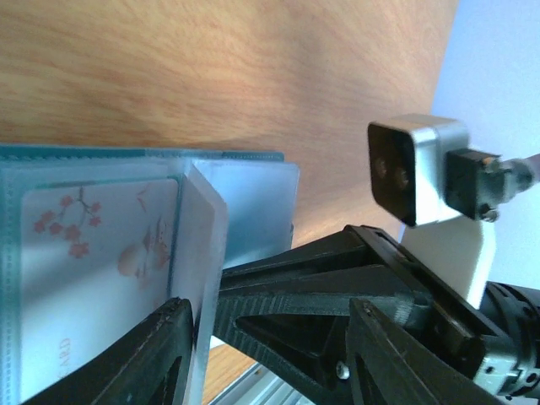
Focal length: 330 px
Operator: The gripper needs to line up with the whitish credit card at x=101, y=261; what side-to-side move does that take, in inches?
Robot: left by 2.1 in
Operator: Distance of the whitish credit card at x=101, y=261 from the lens, in inches?
Robot: 4.1 in
